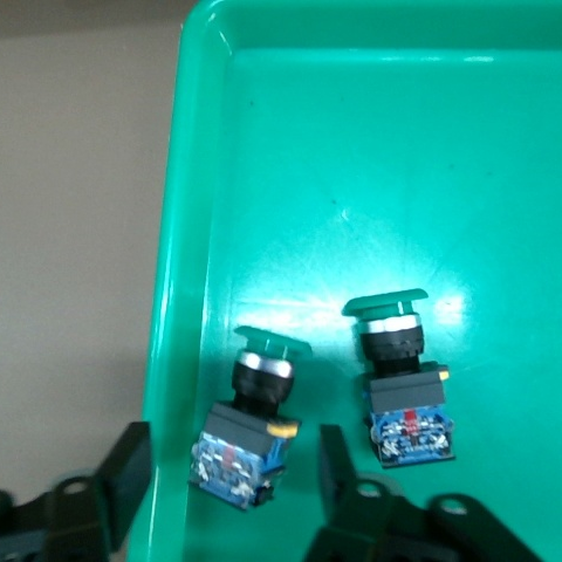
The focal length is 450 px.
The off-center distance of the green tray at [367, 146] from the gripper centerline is 66 millimetres right.
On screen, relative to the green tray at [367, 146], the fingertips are lower.
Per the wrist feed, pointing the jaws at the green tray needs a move up.
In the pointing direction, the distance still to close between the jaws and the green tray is 99 millimetres.
